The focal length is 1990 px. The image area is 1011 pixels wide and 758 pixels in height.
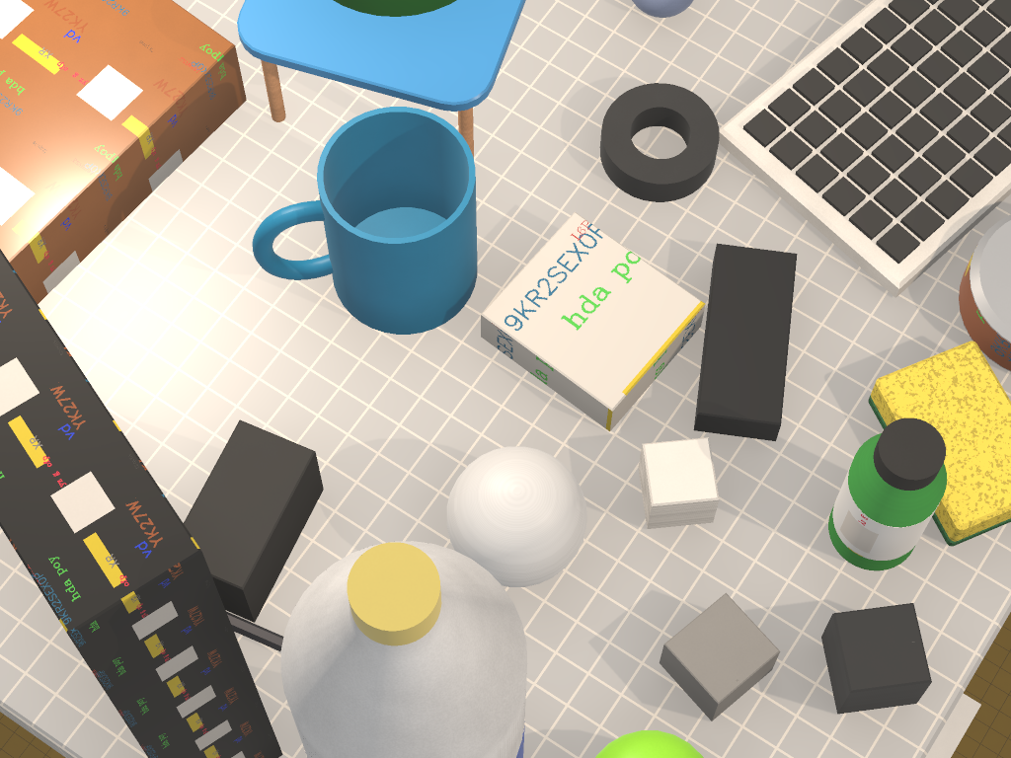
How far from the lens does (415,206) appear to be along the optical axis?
3.435 ft

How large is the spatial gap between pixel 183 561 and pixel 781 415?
39.5 cm

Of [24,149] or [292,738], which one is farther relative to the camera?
[24,149]

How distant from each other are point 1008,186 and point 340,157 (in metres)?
0.35

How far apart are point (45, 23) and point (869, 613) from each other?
1.689 ft

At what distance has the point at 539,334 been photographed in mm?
992

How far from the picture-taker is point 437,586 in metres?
0.64

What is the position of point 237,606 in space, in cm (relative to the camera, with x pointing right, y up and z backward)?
(-12.7, -10.8, -94.3)

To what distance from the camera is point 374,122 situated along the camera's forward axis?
0.97m

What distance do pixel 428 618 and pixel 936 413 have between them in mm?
417

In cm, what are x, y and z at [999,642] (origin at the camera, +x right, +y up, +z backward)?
(43.5, -23.1, -175.3)

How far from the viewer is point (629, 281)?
39.54 inches

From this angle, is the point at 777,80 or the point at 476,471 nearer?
the point at 476,471

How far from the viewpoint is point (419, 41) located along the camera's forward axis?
994 millimetres

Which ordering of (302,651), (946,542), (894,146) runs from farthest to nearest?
(894,146) → (946,542) → (302,651)

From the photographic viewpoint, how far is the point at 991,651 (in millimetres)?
1749

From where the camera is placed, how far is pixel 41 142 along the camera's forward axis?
100.6 centimetres
